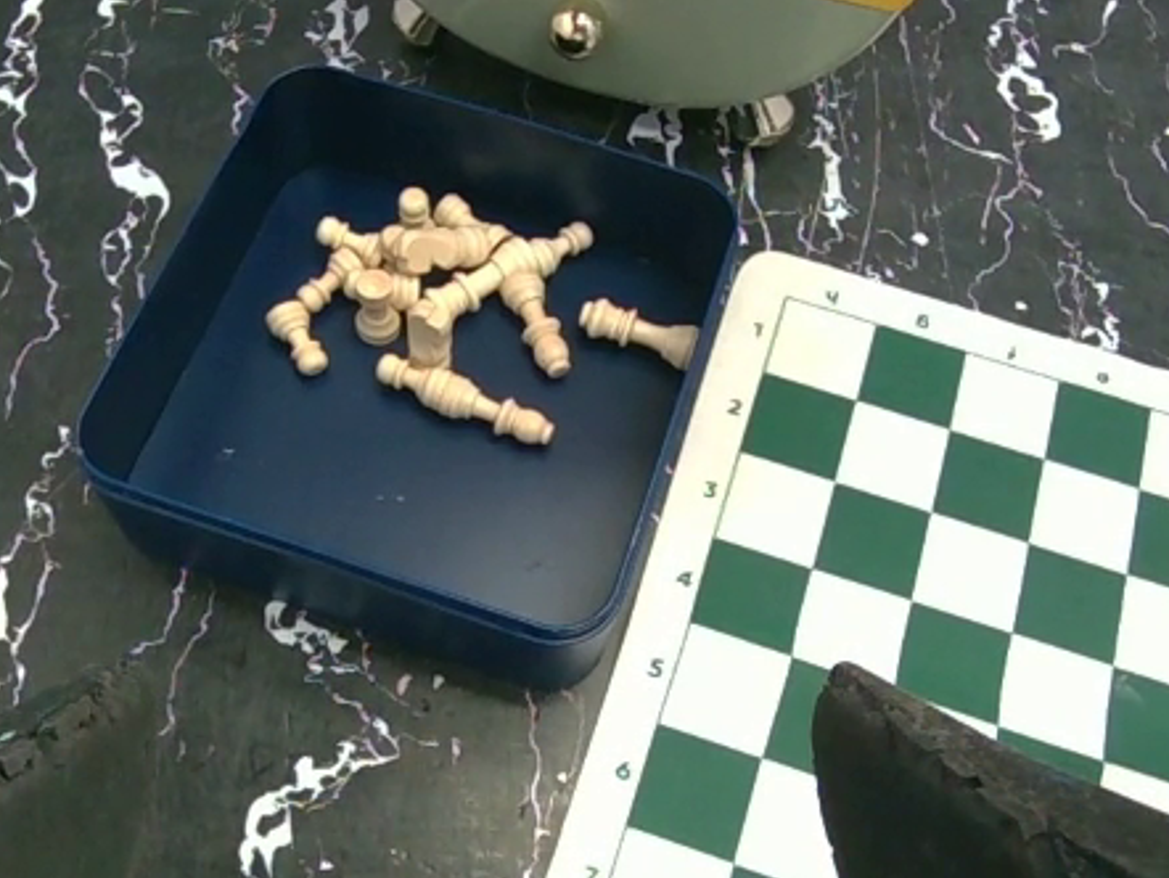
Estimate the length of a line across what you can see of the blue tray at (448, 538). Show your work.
Actual span ≈ 19.4 cm
Edges: (157, 281), (674, 453)
Apparent span = √((674 − 157)² + (453 − 281)²) = 545 px
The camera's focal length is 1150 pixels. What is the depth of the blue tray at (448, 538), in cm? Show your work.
Depth = focal length × actual span ÷ apparent span = 1150 × 19.4 ÷ 545 = 40.9 cm
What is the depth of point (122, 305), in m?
0.446
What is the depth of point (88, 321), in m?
0.443
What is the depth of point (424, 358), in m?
0.421
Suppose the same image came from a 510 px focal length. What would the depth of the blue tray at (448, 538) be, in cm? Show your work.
Depth = focal length × actual span ÷ apparent span = 510 × 19.4 ÷ 545 = 18.2 cm
